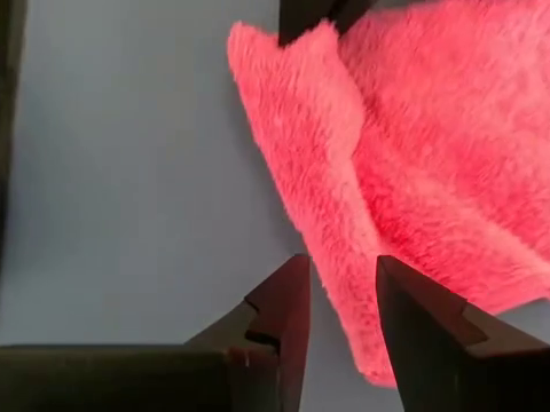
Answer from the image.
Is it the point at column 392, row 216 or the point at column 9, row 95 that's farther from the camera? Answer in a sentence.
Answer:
The point at column 9, row 95 lies farther out.
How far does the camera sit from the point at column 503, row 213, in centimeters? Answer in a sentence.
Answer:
It's roughly 14.5cm from the lens.
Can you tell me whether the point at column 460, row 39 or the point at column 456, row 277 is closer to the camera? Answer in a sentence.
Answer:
The point at column 456, row 277 is closer.
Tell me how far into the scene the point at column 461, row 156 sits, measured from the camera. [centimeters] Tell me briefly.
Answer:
About 15.2cm from the camera.
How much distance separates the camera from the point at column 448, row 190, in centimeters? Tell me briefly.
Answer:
Somewhere near 14.9cm.
